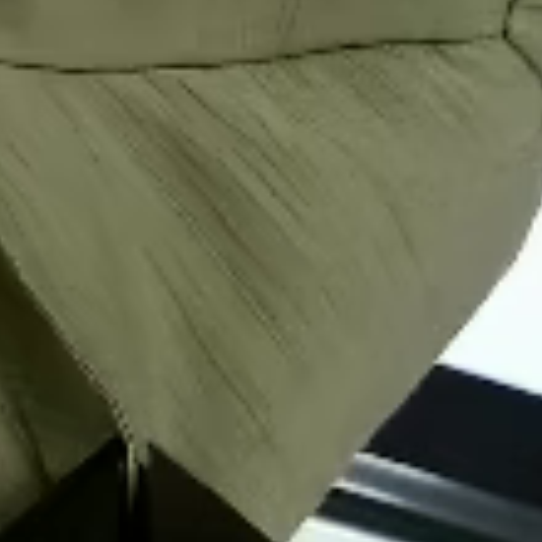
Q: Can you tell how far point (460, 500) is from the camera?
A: 35.5 cm.
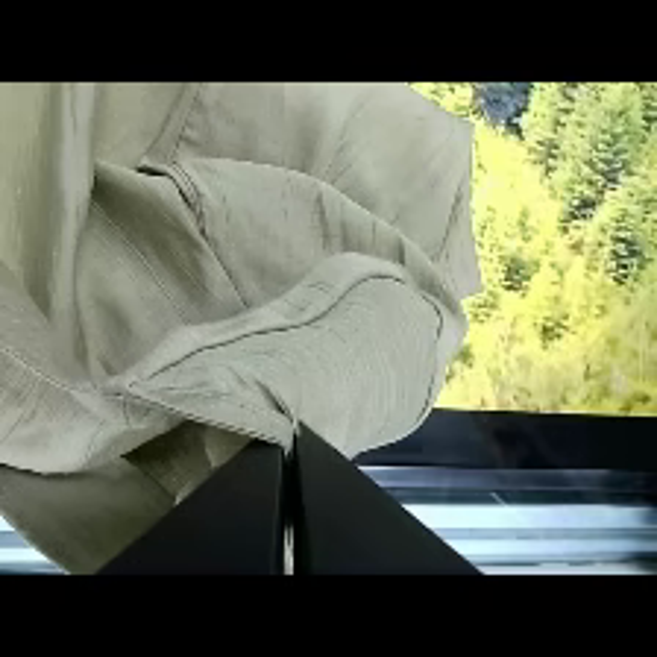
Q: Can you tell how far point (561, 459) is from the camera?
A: 42.5 cm.
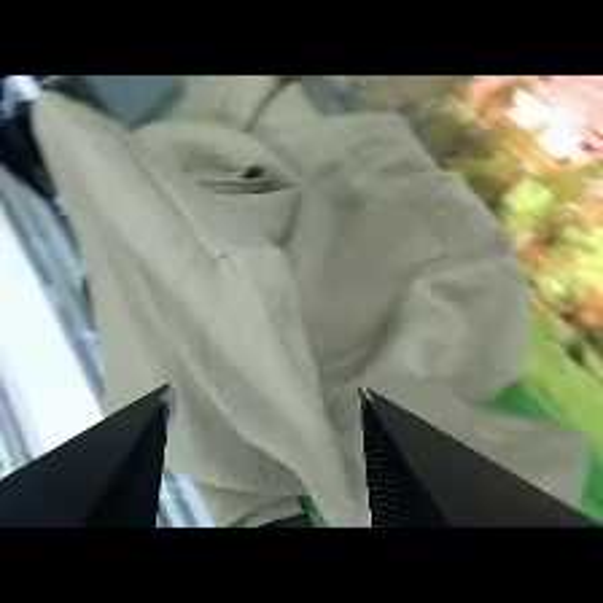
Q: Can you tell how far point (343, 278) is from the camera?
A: 46.9 cm.
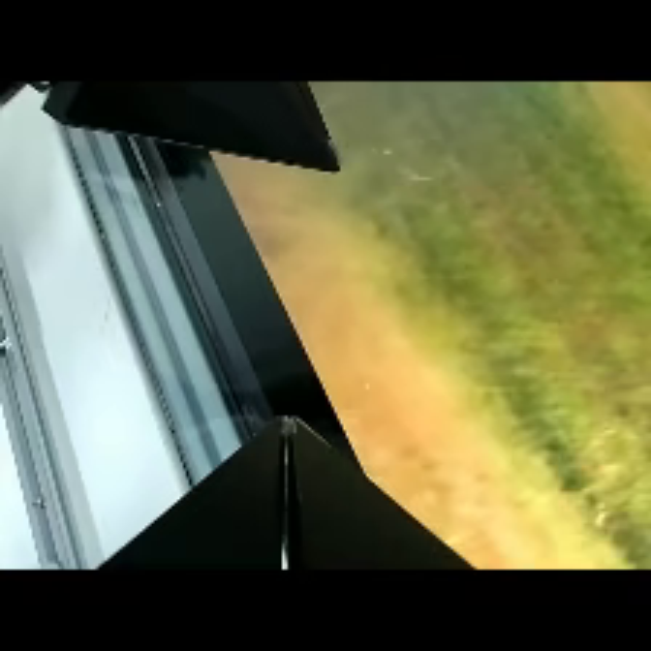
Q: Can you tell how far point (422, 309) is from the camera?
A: 41.1 cm.
